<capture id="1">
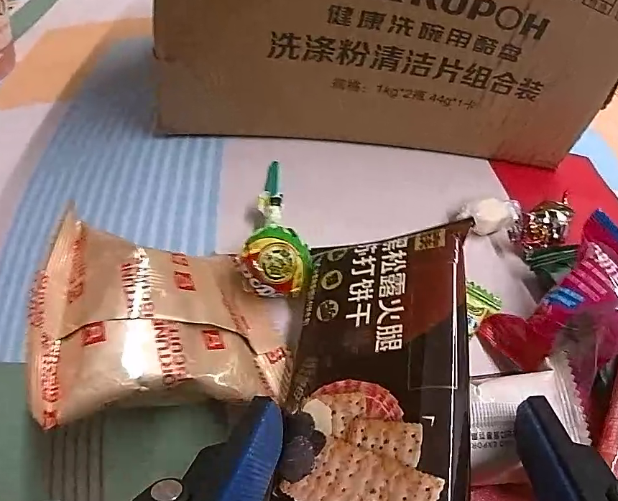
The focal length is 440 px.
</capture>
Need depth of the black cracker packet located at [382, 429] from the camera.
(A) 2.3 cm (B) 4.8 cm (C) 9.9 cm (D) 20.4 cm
C
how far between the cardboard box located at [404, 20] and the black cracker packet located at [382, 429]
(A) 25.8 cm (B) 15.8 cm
B
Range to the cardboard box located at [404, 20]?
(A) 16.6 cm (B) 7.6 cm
A
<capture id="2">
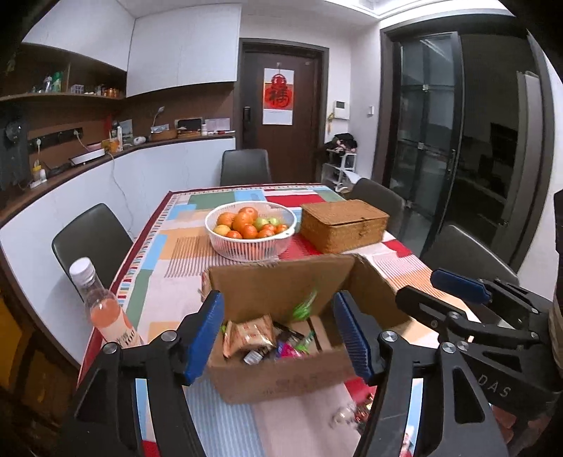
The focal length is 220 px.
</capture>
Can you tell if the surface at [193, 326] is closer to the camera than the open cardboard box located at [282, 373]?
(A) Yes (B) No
A
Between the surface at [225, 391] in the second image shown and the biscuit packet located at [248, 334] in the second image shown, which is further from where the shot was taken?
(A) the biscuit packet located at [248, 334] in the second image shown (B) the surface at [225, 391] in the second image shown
A
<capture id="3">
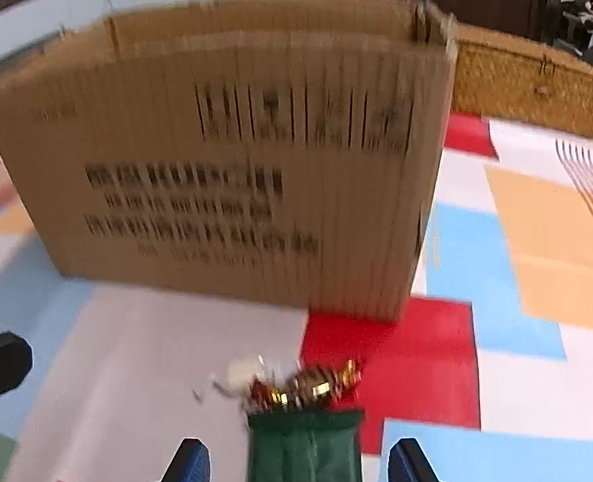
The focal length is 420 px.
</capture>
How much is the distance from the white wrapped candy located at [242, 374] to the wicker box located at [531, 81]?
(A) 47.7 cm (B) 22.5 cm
A
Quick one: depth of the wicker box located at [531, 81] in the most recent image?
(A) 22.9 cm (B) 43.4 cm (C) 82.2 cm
B
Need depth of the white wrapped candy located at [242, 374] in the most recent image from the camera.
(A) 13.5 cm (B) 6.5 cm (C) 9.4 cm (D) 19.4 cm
D
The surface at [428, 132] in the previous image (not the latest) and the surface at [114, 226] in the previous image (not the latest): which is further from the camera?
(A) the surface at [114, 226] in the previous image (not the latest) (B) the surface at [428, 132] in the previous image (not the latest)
B
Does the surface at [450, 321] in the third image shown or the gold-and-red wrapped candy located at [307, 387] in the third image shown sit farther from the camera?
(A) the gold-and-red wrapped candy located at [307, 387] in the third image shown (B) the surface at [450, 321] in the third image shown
B
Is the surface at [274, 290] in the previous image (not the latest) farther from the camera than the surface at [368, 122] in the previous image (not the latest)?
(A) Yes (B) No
B
